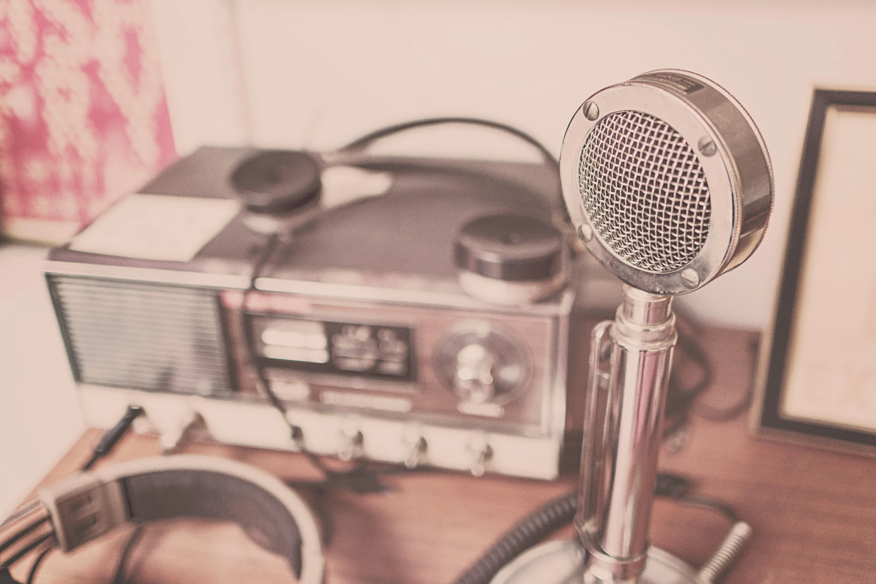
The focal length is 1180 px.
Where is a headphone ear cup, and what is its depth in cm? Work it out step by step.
Pixel: (277, 181)
Edges: (231, 185), (319, 177)
Size in the image = sqrt((319 - 231)**2 + (185 - 177)**2) = 88 px
Real size ~ 5.5 cm
Depth = focal length * real size / size in the image = 1180 * 5.5 / 88 = 73.8 cm
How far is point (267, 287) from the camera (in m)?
0.699
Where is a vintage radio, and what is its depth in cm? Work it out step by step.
Pixel: (330, 309)
Edges: (50, 287), (571, 322)
Size in the image = sqrt((571 - 50)**2 + (322 - 287)**2) = 522 px
Real size ~ 32.0 cm
Depth = focal length * real size / size in the image = 1180 * 32.0 / 522 = 72.3 cm
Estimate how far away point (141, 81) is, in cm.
90.8
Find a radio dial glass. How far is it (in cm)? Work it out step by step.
Pixel: (481, 365)
Edges: (436, 349), (526, 381)
Size in the image = sqrt((526 - 436)**2 + (381 - 349)**2) = 96 px
Real size ~ 5.5 cm
Depth = focal length * real size / size in the image = 1180 * 5.5 / 96 = 67.6 cm
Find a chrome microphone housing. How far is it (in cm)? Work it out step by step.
Pixel: (667, 181)
Edges: (621, 83), (711, 279)
Size in the image = sqrt((711 - 621)**2 + (279 - 83)**2) = 216 px
Real size ~ 9.3 cm
Depth = focal length * real size / size in the image = 1180 * 9.3 / 216 = 50.8 cm
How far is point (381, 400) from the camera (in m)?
0.719
